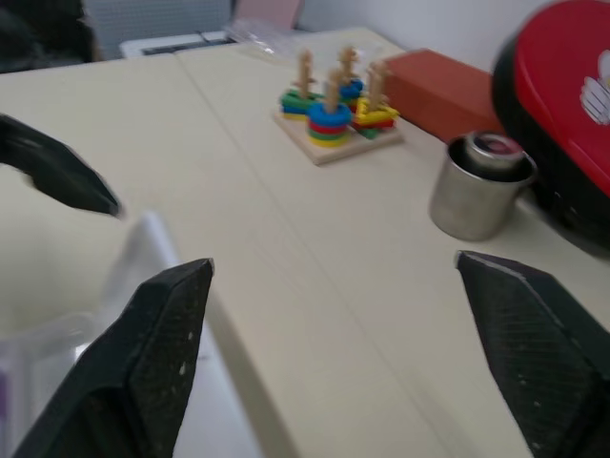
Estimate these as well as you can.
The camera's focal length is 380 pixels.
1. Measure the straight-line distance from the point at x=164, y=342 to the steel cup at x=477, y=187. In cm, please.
31.2 cm
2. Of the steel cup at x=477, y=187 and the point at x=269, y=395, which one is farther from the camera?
The steel cup at x=477, y=187
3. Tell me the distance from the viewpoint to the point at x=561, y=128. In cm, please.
32.0 cm
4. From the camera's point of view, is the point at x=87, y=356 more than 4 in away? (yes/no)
No
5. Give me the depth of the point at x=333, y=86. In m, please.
0.403 m
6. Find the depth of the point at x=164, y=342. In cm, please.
6.9 cm
